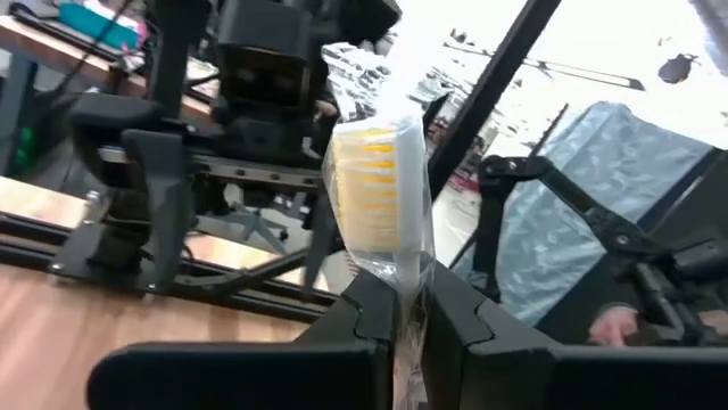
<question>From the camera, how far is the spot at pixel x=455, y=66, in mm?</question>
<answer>5090 mm.</answer>
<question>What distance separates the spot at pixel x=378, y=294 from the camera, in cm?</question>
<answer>About 7.6 cm from the camera.</answer>
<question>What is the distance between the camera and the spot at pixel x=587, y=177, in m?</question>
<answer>That's 2.058 m.</answer>
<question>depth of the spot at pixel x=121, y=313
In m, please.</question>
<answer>It's about 0.457 m away.</answer>
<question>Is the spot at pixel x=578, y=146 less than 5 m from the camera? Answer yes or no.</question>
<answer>yes</answer>
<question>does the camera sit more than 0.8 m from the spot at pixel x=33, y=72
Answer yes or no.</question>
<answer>yes</answer>
